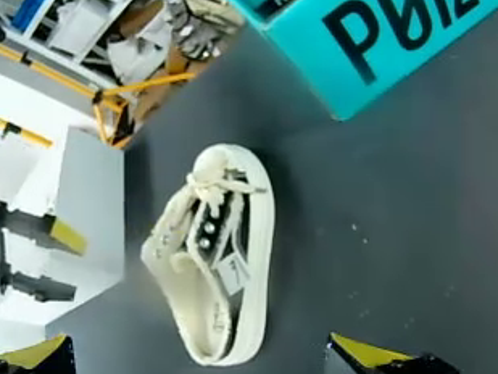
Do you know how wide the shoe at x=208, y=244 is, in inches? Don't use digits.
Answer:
Five inches.
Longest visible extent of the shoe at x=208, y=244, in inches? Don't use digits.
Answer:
Ten inches.
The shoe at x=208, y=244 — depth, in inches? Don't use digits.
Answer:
Thirteen inches.
